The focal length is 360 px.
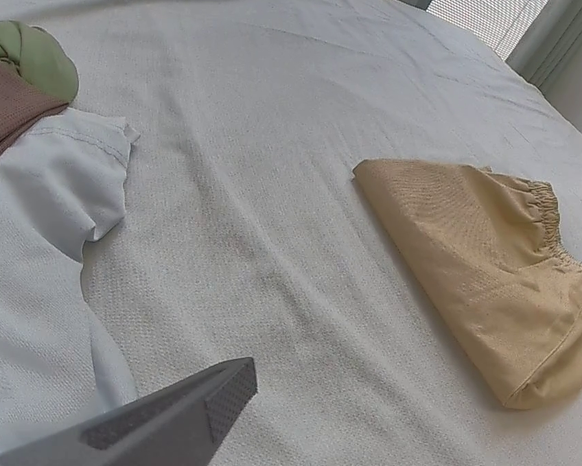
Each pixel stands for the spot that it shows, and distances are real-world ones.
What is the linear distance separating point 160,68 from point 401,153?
0.945 feet

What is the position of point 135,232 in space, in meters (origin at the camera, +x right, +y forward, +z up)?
(-0.106, 0.247, -0.001)

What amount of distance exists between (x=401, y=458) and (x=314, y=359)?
0.268 feet

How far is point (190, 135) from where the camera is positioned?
31.8cm

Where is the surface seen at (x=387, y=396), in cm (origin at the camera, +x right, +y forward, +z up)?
(5.7, 22.1, -10.9)

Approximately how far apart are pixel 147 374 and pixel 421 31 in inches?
41.66

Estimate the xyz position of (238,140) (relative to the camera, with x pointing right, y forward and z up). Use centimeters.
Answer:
(-5.1, 33.4, 8.4)

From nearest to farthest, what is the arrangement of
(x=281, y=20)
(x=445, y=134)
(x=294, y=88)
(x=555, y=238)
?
(x=555, y=238), (x=294, y=88), (x=445, y=134), (x=281, y=20)

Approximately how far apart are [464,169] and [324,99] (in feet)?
0.643

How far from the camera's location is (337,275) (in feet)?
0.903

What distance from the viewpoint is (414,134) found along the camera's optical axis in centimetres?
45.0

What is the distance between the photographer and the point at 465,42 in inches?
42.46

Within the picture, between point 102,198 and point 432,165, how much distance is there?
0.297m

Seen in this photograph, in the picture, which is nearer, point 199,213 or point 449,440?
point 449,440

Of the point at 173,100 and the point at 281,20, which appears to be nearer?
the point at 173,100

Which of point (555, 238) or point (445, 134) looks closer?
point (555, 238)

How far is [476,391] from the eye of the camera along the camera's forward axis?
0.773 ft

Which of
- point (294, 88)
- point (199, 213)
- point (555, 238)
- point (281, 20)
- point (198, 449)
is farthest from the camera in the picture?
point (281, 20)

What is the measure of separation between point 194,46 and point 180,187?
226mm

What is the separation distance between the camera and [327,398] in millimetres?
213

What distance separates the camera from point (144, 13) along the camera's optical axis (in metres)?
0.415

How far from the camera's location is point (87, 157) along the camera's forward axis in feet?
0.743

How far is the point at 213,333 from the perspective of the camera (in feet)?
0.729
